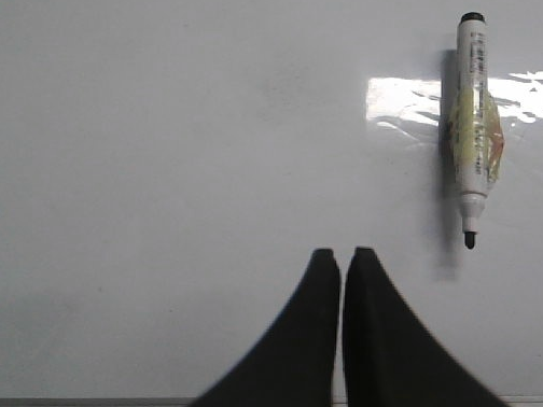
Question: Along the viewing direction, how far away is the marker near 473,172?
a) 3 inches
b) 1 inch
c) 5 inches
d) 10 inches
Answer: d)

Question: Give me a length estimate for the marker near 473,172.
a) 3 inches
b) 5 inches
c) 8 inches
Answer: b)

